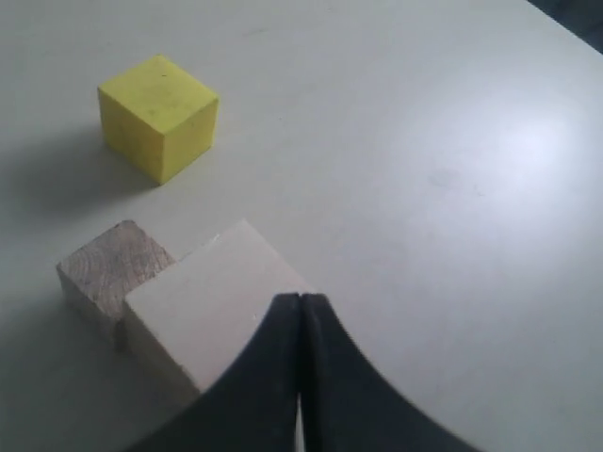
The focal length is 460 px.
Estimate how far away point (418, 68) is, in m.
0.54
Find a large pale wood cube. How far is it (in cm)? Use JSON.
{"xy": [209, 303], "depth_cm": 23.6}
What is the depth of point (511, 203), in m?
0.45
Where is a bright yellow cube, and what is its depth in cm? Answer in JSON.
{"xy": [158, 115], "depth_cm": 31.4}
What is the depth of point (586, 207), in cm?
48.1
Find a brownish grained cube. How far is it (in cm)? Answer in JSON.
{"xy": [111, 268], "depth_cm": 25.9}
